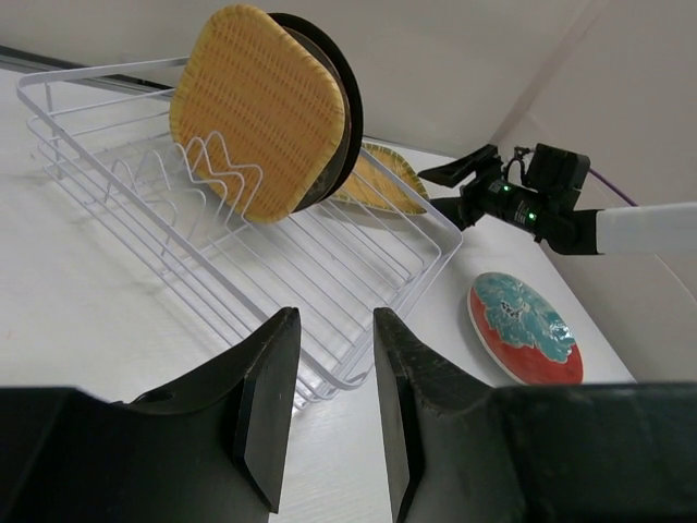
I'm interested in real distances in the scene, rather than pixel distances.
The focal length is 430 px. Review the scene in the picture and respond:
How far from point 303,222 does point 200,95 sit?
0.21 meters

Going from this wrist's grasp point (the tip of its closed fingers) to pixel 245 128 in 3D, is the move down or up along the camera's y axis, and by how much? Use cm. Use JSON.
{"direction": "up", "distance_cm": 17.1}

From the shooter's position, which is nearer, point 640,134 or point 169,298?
point 169,298

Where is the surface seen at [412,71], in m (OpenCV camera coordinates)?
(0.114, -0.368, 0.795)

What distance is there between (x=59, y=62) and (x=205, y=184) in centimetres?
26.3

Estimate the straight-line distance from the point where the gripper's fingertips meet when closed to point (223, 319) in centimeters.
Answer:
32.2

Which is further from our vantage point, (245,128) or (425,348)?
(245,128)

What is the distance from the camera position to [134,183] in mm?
497

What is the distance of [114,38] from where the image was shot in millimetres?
573

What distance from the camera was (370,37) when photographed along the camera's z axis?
708 millimetres

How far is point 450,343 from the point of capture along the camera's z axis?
0.58 metres

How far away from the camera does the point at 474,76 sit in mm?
862

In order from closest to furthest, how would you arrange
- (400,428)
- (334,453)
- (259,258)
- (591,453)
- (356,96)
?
1. (591,453)
2. (400,428)
3. (334,453)
4. (356,96)
5. (259,258)

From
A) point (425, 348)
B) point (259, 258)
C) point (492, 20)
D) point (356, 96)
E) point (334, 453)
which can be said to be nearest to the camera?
point (425, 348)

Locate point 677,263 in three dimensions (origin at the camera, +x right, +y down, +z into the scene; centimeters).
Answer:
(57.1, -0.8, 73.7)

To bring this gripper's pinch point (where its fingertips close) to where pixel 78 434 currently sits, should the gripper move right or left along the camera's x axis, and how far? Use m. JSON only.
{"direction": "left", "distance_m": 0.018}

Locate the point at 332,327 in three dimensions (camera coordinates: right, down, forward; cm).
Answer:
(-2.3, 7.1, 50.9)

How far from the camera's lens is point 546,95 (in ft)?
3.10

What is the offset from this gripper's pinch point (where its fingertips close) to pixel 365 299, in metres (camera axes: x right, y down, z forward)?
(0.024, 0.025, 0.414)

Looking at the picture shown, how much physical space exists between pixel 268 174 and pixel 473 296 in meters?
0.35

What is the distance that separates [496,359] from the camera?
1.867 feet

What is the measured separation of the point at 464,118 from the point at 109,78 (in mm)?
695

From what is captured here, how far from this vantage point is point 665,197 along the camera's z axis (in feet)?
2.47

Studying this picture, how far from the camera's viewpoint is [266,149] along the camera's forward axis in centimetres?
47.2

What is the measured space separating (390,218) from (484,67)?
407mm

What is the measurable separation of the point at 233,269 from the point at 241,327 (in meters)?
0.08

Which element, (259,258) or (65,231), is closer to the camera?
(65,231)
